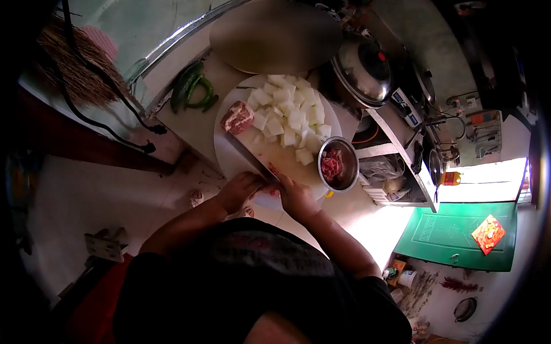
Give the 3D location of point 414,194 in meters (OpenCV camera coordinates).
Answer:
(1.307, 0.271, 1.241)

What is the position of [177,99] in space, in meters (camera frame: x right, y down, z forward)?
(-0.256, -0.174, 0.391)

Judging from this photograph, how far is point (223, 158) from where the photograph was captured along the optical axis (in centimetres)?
43.1

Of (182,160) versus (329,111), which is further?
(182,160)

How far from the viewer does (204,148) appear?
1.461 feet

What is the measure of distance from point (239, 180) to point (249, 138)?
4.89 inches

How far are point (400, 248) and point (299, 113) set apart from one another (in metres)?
2.331

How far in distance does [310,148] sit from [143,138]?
0.532 m

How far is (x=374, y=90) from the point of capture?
56.6 centimetres

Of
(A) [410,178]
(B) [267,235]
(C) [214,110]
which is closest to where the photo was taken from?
(B) [267,235]

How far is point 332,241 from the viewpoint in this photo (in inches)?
12.25

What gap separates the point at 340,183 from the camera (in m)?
0.533

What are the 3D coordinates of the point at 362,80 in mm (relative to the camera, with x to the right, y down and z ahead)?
(330, -315, 545)

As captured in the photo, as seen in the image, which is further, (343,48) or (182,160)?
(182,160)

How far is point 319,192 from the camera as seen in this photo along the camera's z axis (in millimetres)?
531

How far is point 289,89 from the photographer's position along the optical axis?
1.530ft

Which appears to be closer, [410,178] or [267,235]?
[267,235]

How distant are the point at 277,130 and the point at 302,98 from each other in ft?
0.429

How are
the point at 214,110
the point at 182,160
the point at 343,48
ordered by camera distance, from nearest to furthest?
the point at 214,110, the point at 343,48, the point at 182,160

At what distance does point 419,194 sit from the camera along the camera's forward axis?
1.207m

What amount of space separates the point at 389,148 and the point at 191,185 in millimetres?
1321

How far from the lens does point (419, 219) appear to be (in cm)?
167.3

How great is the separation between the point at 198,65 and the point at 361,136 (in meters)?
1.090
